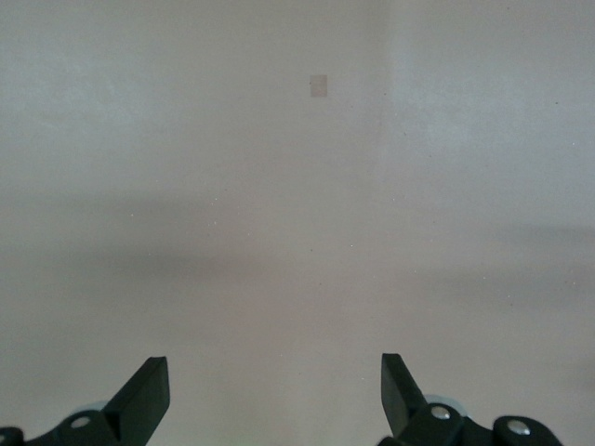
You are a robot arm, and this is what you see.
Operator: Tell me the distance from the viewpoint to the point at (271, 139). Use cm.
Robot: Roughly 52.9 cm.
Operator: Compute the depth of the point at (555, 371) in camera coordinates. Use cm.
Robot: Roughly 60.6 cm.
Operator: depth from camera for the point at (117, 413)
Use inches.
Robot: Roughly 4.5 in.
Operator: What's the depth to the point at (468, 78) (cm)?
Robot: Roughly 51.3 cm.
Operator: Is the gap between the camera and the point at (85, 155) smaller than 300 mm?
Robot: Nope.
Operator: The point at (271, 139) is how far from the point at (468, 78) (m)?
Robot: Roughly 0.295 m.
